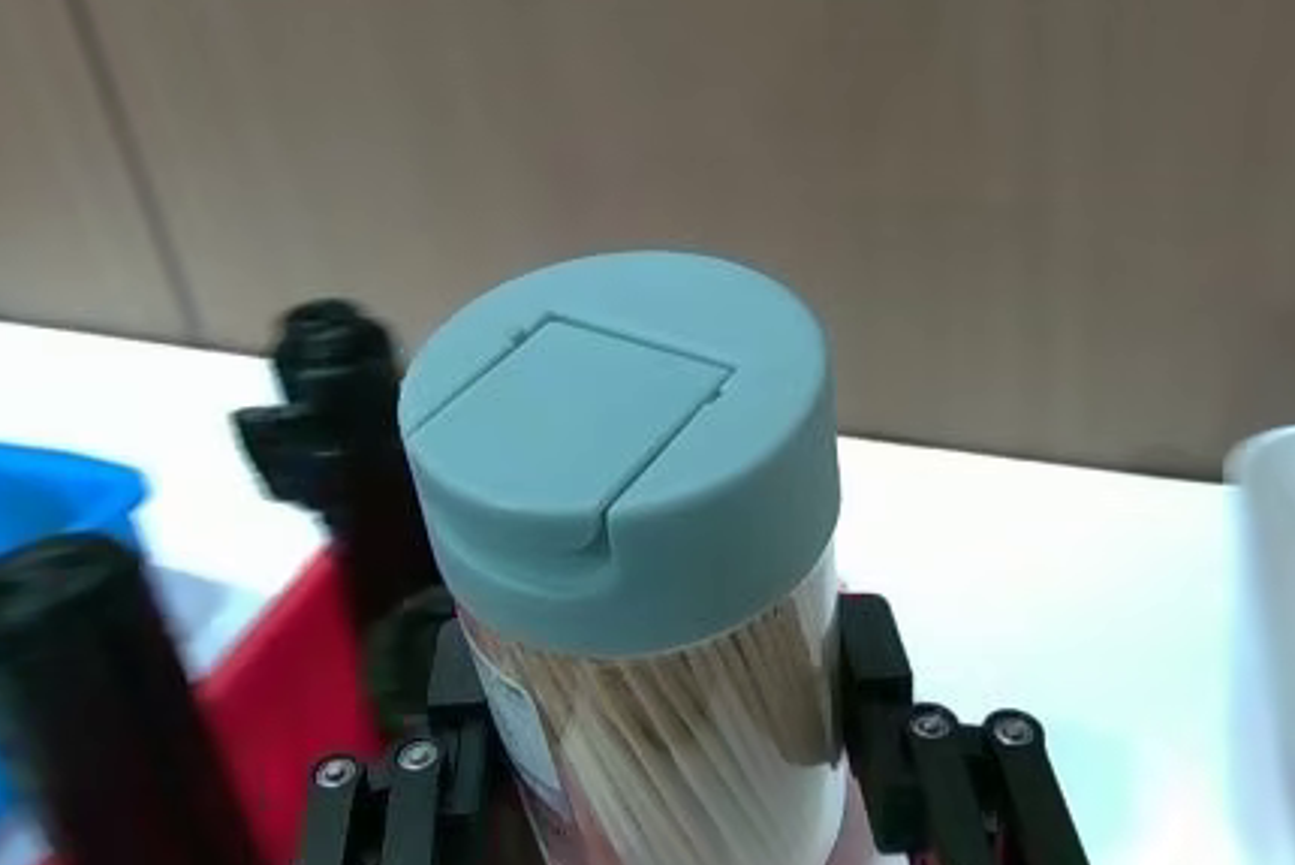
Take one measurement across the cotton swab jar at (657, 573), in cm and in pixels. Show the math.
True span ≈ 4.0 cm
Endpoints: (450, 585), (832, 564)
Apparent span = sqrt((832 - 450)^2 + (585 - 564)^2) = 383 px
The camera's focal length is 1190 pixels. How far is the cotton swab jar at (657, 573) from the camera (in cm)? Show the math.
Distance from the camera = focal length * true span / apparent span = 1190 * 4.0 / 383 = 12.4 cm
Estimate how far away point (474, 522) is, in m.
0.113
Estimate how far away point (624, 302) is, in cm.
13.5
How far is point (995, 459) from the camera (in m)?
0.508
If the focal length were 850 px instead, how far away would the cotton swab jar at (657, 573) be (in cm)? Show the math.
Distance from the camera = focal length * true span / apparent span = 850 * 4.0 / 383 = 8.9 cm
